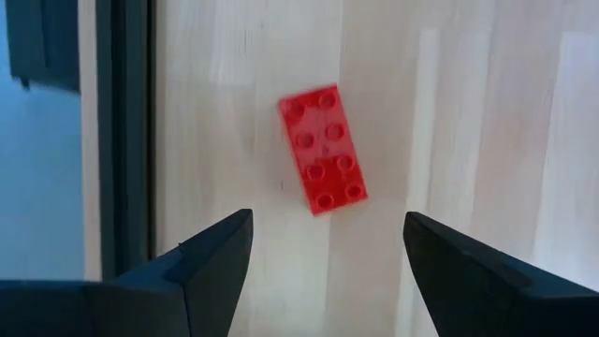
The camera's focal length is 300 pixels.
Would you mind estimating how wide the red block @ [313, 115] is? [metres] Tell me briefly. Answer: To fit around the red block @ [313, 115], the fingers should spread 0.031 m.
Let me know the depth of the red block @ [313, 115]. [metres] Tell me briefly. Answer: Measured from the camera, the red block @ [313, 115] is 0.156 m away.
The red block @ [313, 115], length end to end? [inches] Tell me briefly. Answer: The actual length of the red block @ [313, 115] is close to 2.5 in.
